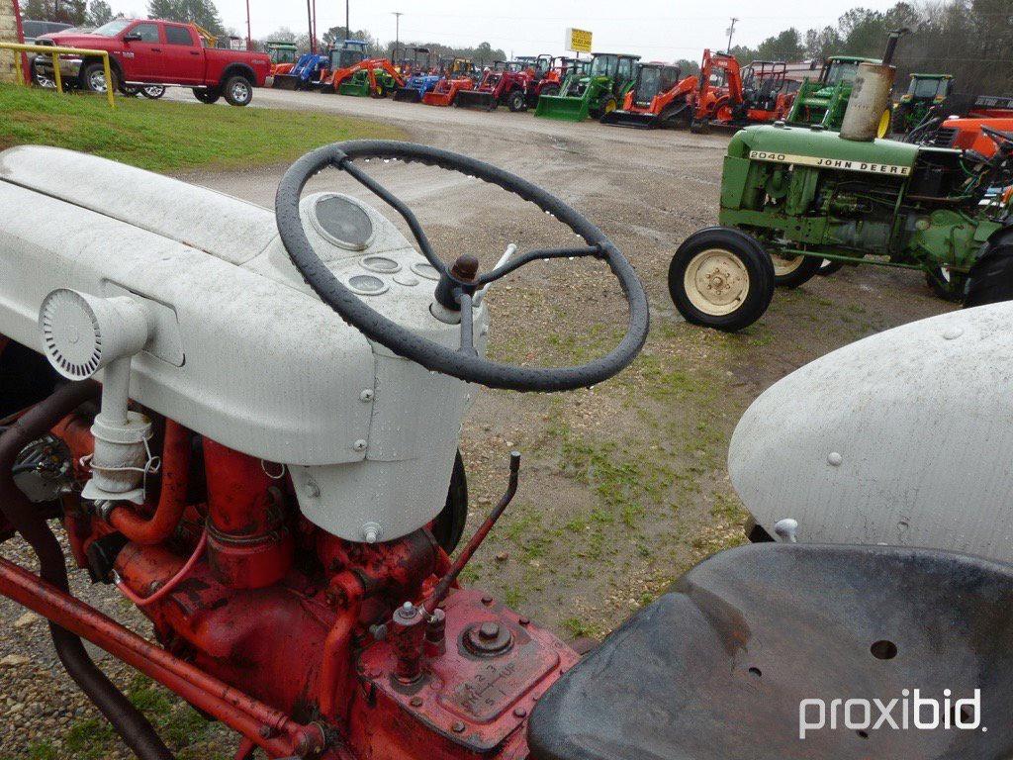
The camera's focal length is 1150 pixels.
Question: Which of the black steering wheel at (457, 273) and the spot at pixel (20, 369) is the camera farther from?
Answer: The spot at pixel (20, 369).

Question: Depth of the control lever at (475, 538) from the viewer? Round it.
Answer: Around 1.4 metres.

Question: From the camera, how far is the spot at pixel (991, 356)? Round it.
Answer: Around 1.2 metres.

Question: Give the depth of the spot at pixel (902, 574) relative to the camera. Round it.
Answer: Around 1.2 metres.

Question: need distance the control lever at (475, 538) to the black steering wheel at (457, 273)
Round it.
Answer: Around 0.3 metres.

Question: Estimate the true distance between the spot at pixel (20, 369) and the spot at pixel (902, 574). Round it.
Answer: Around 1.2 metres.

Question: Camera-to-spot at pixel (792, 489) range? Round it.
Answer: Around 1.3 metres.

